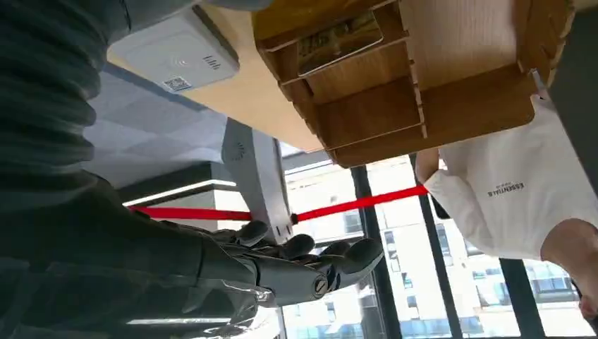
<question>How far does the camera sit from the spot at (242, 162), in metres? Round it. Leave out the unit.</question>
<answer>1.49</answer>
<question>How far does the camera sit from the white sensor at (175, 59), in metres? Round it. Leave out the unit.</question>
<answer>0.28</answer>
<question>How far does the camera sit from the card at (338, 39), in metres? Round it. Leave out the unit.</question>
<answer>0.20</answer>
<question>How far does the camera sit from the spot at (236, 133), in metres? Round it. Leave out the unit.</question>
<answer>1.52</answer>
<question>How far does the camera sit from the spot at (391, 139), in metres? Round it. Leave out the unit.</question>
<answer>0.32</answer>
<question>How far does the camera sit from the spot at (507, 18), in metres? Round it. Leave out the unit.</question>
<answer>0.26</answer>
